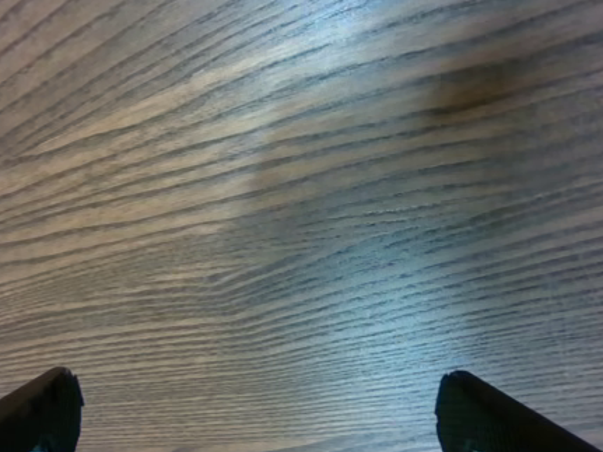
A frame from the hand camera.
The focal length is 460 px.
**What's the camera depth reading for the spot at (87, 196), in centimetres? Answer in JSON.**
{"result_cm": 17.9}

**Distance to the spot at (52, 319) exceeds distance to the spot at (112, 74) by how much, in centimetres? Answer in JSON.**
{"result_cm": 5.6}

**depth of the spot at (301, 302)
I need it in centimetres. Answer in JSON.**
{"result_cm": 18.0}

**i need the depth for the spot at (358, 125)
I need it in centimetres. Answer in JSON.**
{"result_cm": 14.8}

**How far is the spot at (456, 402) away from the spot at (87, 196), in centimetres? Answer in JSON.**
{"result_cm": 15.5}

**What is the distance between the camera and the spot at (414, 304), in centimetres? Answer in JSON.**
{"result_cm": 17.0}

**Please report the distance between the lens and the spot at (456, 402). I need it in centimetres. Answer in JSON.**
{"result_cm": 8.9}

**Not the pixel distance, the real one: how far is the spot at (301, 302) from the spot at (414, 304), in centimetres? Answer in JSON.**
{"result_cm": 4.2}

